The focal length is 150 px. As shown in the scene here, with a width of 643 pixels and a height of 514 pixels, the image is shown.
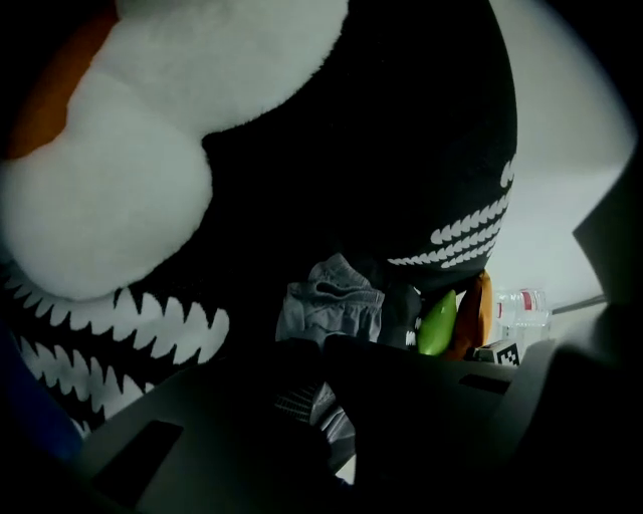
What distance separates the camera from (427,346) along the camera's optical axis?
412 mm

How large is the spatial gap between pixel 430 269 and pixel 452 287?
0.265 metres

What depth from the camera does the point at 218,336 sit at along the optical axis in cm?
9.6

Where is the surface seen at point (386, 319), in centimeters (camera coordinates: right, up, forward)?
(14.9, -14.2, 31.7)

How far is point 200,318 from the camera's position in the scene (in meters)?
0.088

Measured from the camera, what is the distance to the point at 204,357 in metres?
0.086

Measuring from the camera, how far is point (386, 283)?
0.327m

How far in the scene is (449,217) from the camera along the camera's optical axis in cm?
17.7

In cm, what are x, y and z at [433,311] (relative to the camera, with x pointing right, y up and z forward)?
(42.4, -20.5, 47.9)

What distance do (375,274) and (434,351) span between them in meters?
0.422

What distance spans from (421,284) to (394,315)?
0.584 feet

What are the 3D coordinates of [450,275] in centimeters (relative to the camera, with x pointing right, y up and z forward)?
(37.6, -5.2, 36.1)

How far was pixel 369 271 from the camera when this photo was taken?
0.271 meters

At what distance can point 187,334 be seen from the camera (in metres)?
0.079

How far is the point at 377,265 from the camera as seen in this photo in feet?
0.986
